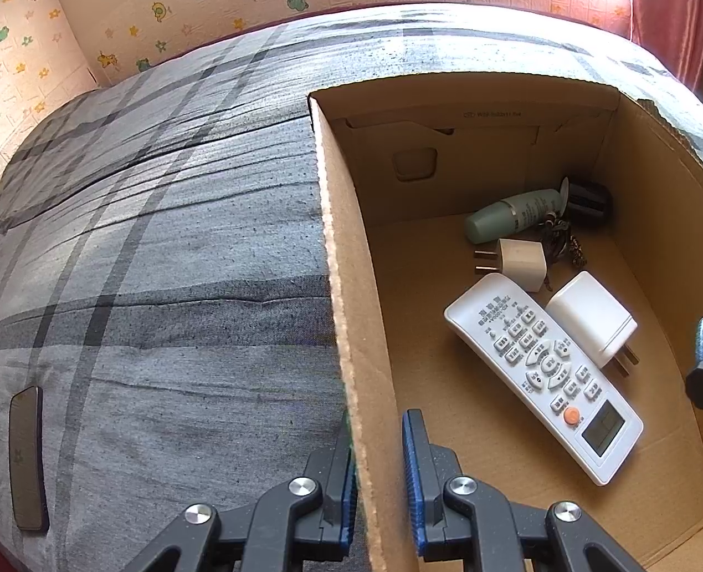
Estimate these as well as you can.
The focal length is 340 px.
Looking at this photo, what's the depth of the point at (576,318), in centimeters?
Close to 15.8 centimeters.
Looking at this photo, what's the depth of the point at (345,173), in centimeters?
Close to 16.6 centimeters.
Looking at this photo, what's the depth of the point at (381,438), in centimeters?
Close to 8.0 centimeters.
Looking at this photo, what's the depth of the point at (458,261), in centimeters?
Close to 22.1 centimeters.
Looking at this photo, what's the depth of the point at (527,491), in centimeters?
Close to 13.5 centimeters.
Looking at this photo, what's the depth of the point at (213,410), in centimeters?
Close to 19.2 centimeters.
